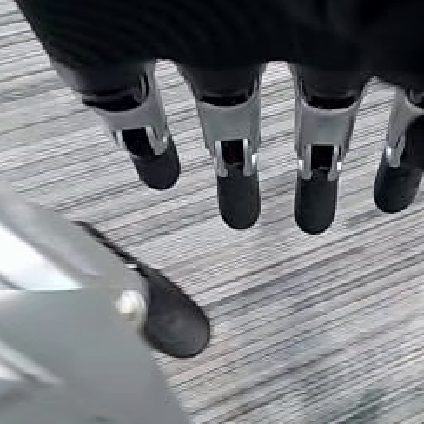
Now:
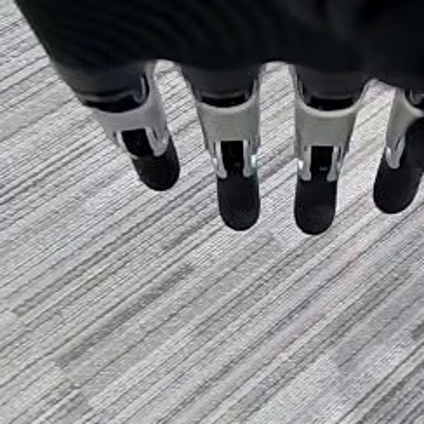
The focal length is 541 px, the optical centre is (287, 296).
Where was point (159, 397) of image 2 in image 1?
[66, 178]
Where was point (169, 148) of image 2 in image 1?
on the gripper
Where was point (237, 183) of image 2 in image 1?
on the gripper
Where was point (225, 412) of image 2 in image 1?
[129, 220]
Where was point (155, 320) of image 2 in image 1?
hidden
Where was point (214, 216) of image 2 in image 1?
hidden
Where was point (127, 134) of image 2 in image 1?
on the gripper
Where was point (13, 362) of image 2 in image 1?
out of view
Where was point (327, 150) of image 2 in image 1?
on the gripper
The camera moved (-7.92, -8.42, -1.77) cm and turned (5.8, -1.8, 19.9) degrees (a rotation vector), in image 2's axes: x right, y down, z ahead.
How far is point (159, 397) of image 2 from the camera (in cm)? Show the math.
Match in image 1: (66, 178)
Lens distortion: small
Corrected for the turn = (66, 178) rotated by (-5.8, 1.8, -19.9) degrees = (70, 311)
Disparity in x = 70 - 159 = -89 px
Pixels from centre = 70 - 287 = -217 px
Depth = (focal length * move right - pixels from centre * move ahead) / disparity = (541 * (-7.92) - (-217) * (-1.77)) / (-89) = (-4284.72 - 384.09) / (-89) = -4668.81 / (-89) = 52.5 cm
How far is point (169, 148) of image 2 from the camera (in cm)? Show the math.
Match in image 1: it moves with the camera, so can't triangulate
Depth by eye ≈ 16.8 cm
